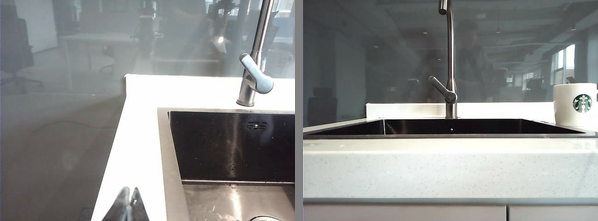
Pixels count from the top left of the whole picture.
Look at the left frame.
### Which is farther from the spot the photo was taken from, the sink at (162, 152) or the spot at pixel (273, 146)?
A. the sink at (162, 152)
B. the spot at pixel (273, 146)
B.

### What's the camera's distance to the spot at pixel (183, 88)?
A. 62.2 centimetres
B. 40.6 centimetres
A.

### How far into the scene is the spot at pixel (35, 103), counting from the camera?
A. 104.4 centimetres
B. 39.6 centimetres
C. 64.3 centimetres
C.

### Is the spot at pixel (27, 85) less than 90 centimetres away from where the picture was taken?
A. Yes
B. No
A.

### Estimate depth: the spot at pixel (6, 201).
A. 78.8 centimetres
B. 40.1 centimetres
A.

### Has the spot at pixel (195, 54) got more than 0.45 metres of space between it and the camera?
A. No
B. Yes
B.

